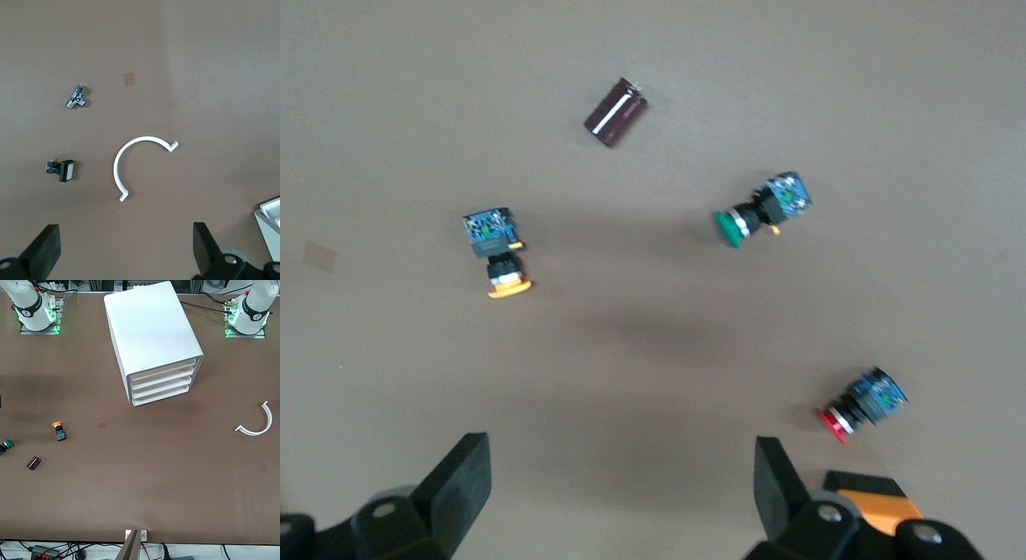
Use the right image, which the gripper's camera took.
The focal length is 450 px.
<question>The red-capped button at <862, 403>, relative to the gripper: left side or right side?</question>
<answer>right</answer>
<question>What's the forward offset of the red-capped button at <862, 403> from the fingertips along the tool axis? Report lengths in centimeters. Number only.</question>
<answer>26.0</answer>
